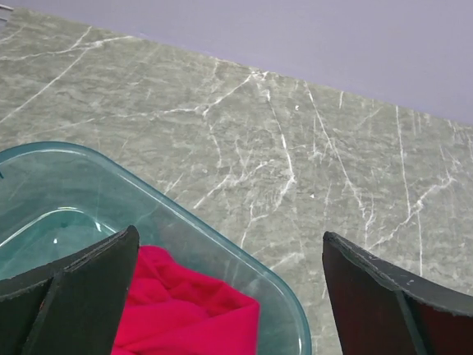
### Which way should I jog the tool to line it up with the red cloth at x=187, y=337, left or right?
left

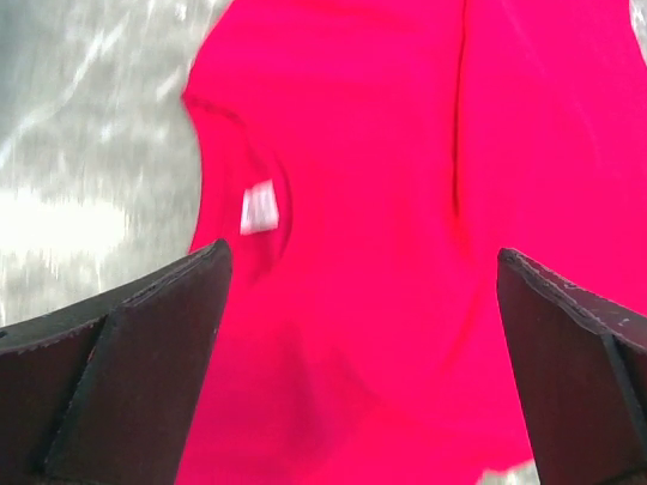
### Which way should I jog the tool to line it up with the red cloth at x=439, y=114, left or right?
right

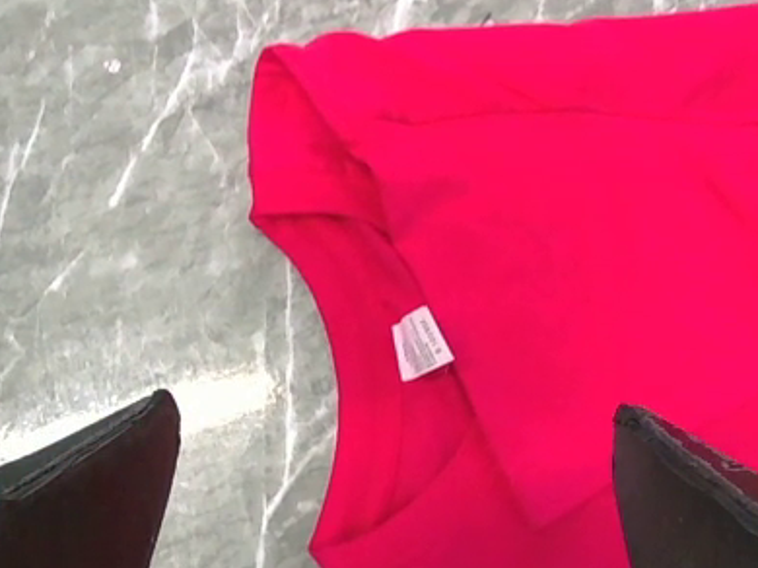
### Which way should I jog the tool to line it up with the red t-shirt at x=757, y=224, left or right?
right

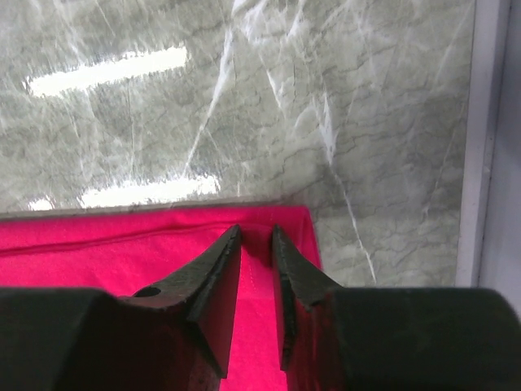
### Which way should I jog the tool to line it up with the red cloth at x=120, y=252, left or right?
left

